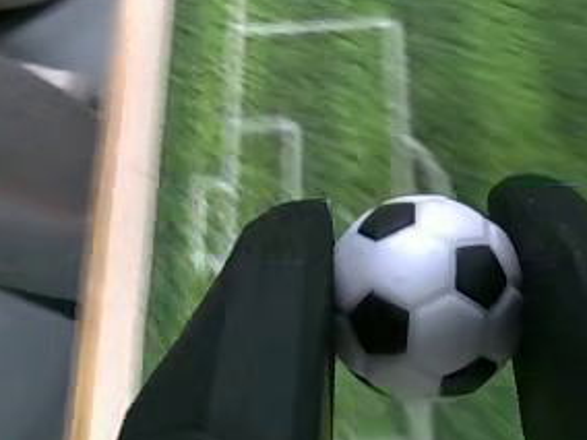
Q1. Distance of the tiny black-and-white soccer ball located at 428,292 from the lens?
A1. Depth: 7.8 centimetres.

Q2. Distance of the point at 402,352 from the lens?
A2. Depth: 8.0 centimetres.

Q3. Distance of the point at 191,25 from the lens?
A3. Depth: 15.5 centimetres.

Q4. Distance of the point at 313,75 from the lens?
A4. Depth: 14.8 centimetres.

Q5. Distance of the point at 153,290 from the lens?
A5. Depth: 13.4 centimetres.

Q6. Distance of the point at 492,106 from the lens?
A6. Depth: 14.0 centimetres.

